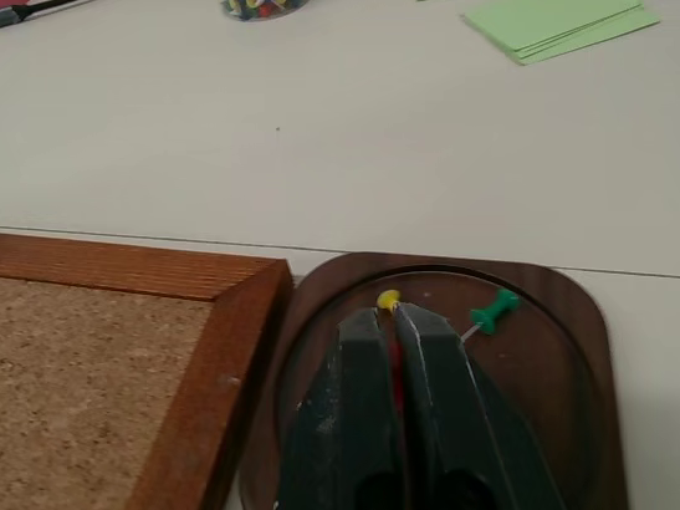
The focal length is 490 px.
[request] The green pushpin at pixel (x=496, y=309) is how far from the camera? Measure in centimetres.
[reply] Maybe 13.8 centimetres.
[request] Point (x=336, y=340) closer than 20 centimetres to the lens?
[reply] yep
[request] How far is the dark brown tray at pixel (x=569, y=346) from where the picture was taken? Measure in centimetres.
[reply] About 12.9 centimetres from the camera.
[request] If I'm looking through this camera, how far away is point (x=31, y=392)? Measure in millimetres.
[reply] About 139 millimetres from the camera.
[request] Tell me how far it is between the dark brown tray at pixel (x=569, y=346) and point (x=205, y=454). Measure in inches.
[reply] It comes to 3.9 inches.
